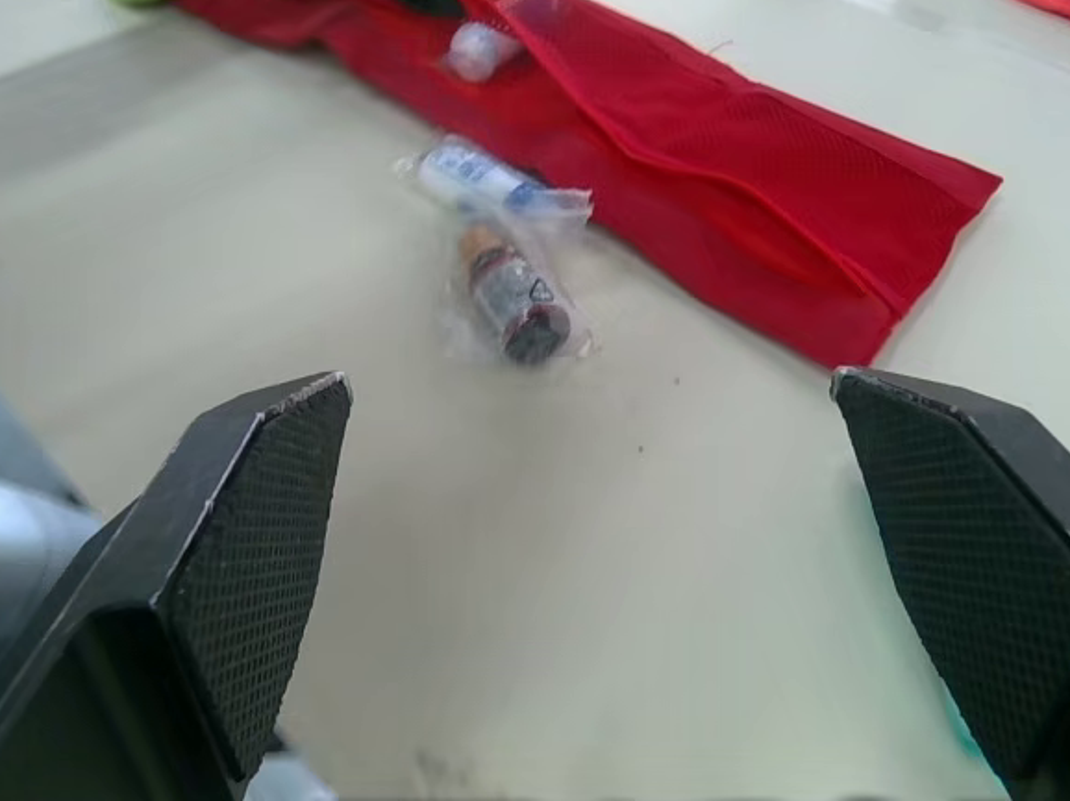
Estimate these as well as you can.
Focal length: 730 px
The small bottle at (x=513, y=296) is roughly 27 mm across.
